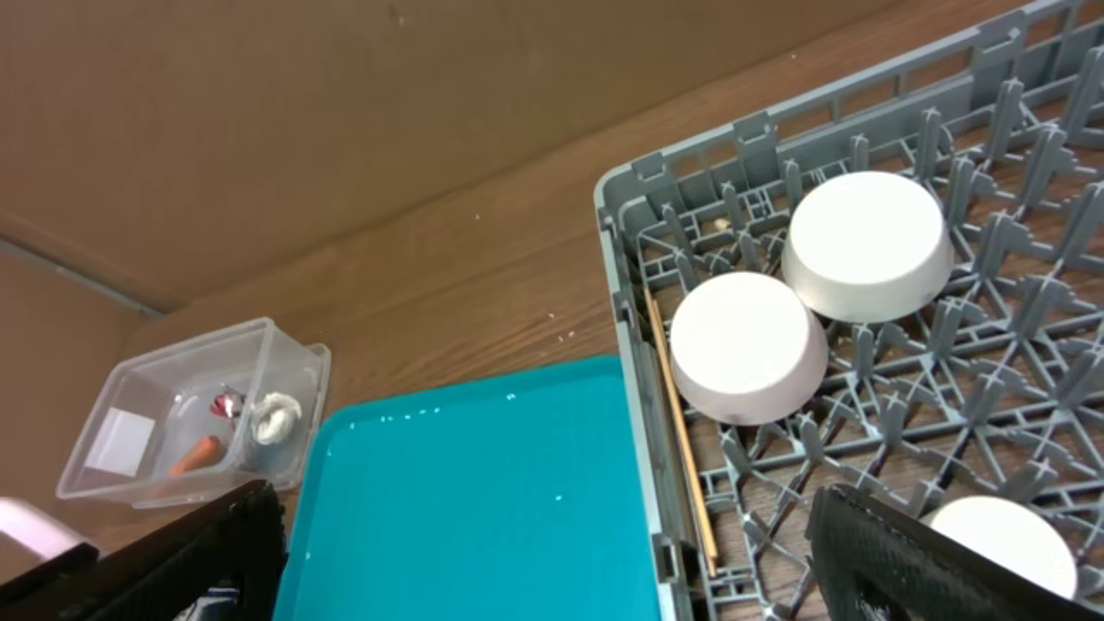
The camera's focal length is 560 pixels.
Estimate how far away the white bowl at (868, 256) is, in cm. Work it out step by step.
Real span ≈ 11.3 cm
Edge pixels: (846, 174), (883, 321)
Span in pixels = √((883 - 846)² + (321 - 174)²) = 152 px
Depth = focal length × real span / span in pixels = 560 × 11.3 / 152 = 41.6 cm
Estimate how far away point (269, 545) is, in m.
0.091
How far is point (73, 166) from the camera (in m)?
0.725
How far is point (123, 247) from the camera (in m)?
0.863
